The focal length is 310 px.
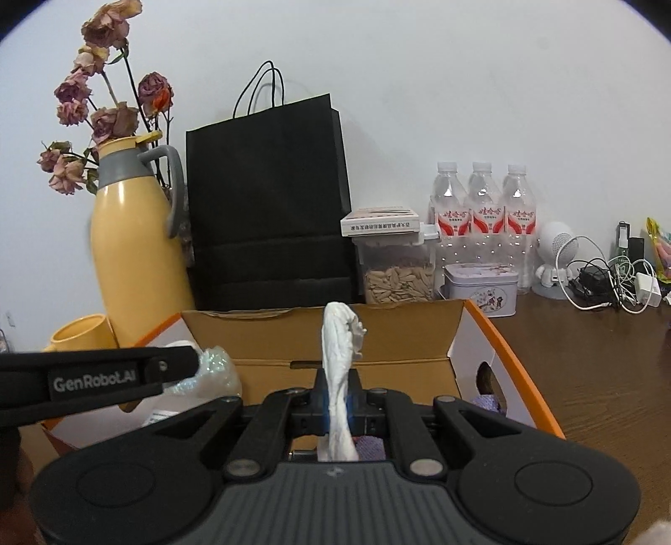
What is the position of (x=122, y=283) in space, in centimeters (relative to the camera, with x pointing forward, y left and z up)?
(33.7, 27.9, 2.4)

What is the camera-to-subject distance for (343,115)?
466 millimetres

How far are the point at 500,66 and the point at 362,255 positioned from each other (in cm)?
44.9

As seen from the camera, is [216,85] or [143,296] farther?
[216,85]

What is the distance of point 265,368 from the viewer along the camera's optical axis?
340mm

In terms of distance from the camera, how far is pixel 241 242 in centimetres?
45.9

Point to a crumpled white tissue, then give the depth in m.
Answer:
(340,348), 0.124 m

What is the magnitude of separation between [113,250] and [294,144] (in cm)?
28.5

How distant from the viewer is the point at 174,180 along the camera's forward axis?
0.335m

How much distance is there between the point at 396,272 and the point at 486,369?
8.65 inches

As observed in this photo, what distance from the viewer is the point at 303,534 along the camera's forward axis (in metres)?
0.038

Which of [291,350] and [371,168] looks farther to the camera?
[371,168]

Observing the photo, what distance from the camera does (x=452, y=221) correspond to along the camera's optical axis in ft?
1.493

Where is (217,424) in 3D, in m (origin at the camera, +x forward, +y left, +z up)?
(0.073, 0.031, -0.032)

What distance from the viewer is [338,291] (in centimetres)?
45.1

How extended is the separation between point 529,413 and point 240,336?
11.68 inches

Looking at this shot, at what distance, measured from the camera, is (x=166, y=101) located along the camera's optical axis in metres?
0.296

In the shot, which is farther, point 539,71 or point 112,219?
point 539,71
